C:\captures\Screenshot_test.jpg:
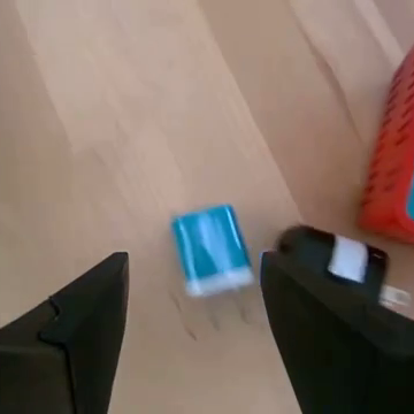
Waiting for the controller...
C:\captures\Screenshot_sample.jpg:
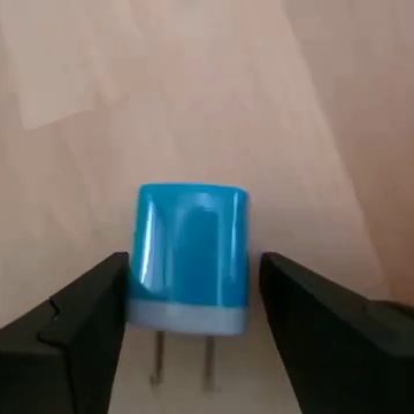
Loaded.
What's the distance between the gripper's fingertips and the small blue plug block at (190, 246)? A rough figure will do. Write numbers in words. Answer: two centimetres
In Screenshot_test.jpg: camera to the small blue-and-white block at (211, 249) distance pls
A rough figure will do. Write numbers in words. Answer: fifteen centimetres
